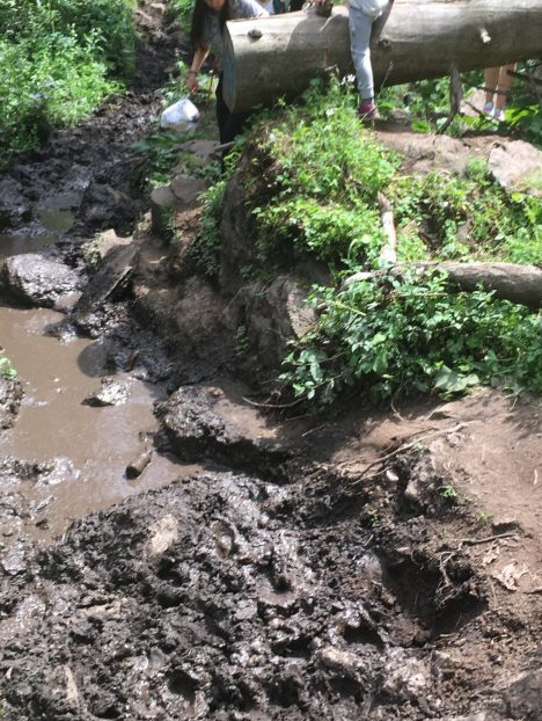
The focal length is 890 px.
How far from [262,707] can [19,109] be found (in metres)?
8.79

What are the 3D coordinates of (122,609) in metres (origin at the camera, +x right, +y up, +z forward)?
(-0.85, -1.41, 5.28)

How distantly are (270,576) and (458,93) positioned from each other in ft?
16.0

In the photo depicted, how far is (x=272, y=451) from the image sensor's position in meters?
6.15

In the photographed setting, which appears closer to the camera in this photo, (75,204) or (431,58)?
(431,58)

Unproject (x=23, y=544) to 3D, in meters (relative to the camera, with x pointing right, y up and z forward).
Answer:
(-1.58, -1.16, 5.89)

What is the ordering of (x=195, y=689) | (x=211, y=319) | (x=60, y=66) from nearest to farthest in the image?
(x=195, y=689) → (x=211, y=319) → (x=60, y=66)

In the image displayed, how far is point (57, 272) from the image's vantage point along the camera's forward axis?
8.80m

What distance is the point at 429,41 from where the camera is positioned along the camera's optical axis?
25.4 ft

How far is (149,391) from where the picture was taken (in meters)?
7.33

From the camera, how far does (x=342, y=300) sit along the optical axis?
609cm

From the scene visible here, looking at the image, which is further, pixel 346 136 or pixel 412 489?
pixel 346 136

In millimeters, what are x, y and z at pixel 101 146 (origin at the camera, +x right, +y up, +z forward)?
(-2189, 2760, 11459)

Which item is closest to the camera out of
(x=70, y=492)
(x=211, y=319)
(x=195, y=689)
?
(x=195, y=689)

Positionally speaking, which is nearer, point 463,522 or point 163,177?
point 463,522

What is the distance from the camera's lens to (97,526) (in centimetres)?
587

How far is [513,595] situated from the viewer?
4393mm

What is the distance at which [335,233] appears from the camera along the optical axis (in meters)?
6.46

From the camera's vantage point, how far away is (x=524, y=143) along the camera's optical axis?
770 centimetres

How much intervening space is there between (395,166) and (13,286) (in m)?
3.88

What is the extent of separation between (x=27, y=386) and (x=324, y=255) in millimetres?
2756

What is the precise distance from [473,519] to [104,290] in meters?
4.74

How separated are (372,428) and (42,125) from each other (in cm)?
748
